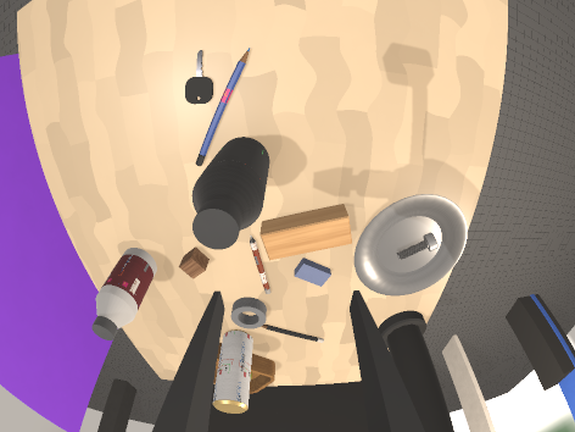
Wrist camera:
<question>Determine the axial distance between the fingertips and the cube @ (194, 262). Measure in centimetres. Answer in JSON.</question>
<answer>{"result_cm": 14.5}</answer>
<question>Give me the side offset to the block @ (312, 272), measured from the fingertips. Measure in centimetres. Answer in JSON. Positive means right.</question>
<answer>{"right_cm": 3.1}</answer>
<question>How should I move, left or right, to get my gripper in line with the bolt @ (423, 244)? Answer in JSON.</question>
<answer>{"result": "right"}</answer>
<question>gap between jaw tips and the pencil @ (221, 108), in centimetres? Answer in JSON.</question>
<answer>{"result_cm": 19.2}</answer>
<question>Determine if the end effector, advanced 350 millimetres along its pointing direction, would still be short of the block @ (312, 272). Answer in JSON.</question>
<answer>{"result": false}</answer>
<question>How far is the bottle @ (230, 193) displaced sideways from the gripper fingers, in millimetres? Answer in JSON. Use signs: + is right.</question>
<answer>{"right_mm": -36}</answer>
